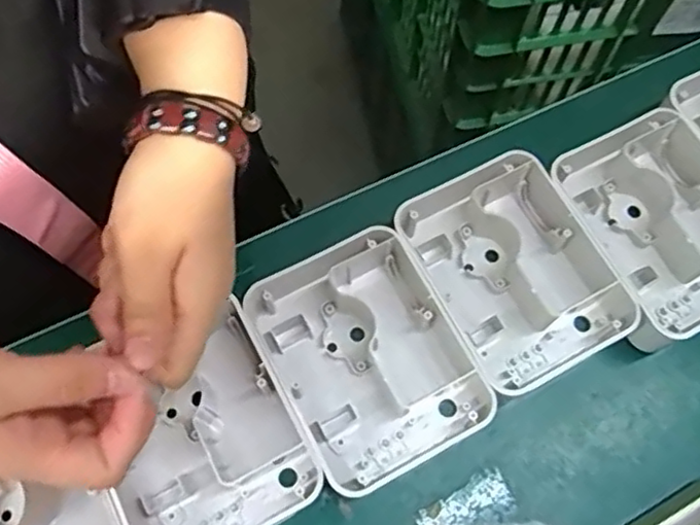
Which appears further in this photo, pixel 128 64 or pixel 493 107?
pixel 493 107

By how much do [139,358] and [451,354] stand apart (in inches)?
7.51

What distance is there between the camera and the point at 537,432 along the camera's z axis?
389mm

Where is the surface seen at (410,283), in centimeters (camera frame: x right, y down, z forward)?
(3.6, 1.3, 40.5)

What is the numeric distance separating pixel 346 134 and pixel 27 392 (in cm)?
108.2

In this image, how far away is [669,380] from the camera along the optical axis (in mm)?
397

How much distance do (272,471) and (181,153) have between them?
19.1 cm

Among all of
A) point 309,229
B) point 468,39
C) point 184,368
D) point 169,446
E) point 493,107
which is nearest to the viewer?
point 184,368

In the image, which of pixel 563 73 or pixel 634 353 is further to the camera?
pixel 563 73

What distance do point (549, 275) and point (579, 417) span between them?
87mm

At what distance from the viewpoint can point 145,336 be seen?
0.260 meters

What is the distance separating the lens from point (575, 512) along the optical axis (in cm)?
36.8

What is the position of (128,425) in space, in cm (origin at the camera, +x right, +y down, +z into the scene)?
(-8.9, 6.5, 27.2)

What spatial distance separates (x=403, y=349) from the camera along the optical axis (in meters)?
0.397

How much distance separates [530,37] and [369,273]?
0.293m

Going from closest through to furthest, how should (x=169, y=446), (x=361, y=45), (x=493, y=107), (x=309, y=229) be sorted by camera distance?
1. (x=169, y=446)
2. (x=309, y=229)
3. (x=493, y=107)
4. (x=361, y=45)

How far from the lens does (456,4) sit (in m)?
0.595

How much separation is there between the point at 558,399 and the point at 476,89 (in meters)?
0.336

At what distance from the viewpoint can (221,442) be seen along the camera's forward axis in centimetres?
37.8

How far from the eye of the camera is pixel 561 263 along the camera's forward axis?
1.364 feet

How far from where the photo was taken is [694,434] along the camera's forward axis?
38.1cm

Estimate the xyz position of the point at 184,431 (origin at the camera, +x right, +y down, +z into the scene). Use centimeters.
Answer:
(-9.3, 9.5, 38.0)

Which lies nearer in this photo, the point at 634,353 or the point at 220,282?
the point at 220,282
